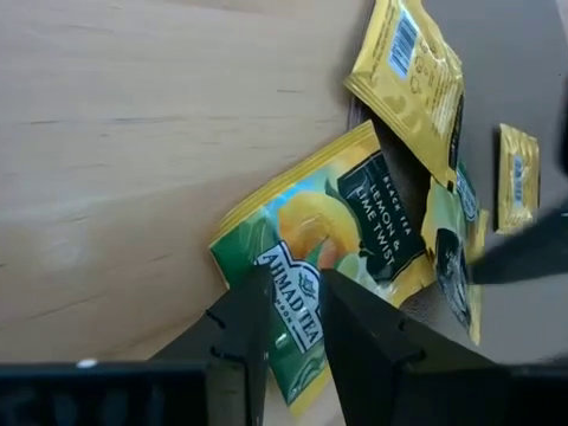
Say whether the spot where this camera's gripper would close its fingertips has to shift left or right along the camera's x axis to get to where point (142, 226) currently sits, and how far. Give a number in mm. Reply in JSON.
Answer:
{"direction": "left", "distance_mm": 38}

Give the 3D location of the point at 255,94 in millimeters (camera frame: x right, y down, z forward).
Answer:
(-9, -35, 112)

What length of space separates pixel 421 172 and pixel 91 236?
0.139 meters

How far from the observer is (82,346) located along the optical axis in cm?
8.2

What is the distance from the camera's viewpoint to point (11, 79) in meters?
0.074

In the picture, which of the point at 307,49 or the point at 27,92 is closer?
the point at 27,92

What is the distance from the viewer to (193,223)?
99mm

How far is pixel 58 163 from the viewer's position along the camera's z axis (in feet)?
0.261

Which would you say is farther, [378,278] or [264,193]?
[378,278]

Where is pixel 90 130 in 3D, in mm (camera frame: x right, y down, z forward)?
(-44, -19, 83)

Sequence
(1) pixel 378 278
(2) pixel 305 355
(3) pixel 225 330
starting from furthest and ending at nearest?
(1) pixel 378 278 > (2) pixel 305 355 > (3) pixel 225 330

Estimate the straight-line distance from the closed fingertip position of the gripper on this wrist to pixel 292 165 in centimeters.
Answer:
3.6

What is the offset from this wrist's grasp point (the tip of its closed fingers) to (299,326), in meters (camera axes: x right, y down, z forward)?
(0.001, 0.013, 0.003)

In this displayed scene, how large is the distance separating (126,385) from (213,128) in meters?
0.079

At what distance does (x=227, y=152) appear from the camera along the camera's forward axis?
10.5cm

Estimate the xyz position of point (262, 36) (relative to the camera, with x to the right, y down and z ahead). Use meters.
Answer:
(-0.007, -0.052, 0.113)

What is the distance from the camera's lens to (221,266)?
0.328ft

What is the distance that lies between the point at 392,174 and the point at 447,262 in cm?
4.7

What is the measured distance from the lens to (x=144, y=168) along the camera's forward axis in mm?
91

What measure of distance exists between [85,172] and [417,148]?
0.410ft

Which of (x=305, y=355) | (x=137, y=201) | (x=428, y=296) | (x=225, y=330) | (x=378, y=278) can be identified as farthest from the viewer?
(x=428, y=296)

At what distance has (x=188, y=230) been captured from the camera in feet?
0.323

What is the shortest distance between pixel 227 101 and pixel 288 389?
0.084 metres

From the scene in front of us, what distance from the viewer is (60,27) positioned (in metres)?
0.079

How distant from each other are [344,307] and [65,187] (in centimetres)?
6.6

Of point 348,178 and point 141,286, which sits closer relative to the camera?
point 141,286

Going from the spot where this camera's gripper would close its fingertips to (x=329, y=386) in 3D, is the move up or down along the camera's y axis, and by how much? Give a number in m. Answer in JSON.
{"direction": "down", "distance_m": 0.038}
